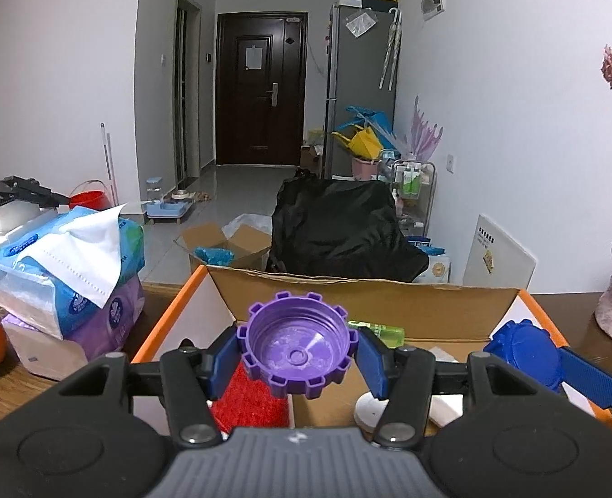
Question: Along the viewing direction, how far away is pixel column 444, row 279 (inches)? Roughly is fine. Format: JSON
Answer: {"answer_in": 60}

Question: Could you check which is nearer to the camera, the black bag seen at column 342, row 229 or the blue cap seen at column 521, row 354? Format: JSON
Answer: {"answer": "blue cap"}

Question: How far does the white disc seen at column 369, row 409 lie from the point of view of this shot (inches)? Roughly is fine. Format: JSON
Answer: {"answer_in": 10}

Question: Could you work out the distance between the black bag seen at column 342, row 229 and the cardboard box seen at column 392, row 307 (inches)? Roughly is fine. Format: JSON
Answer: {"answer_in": 41}

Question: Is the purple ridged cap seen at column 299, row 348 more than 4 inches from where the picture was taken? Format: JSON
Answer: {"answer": true}

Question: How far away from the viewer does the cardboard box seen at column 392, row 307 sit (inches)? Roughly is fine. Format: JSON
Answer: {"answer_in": 13}

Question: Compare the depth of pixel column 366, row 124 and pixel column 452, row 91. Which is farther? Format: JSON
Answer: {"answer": "pixel column 366, row 124"}

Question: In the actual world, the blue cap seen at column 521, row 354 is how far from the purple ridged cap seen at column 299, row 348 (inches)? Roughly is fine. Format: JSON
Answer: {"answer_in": 4}

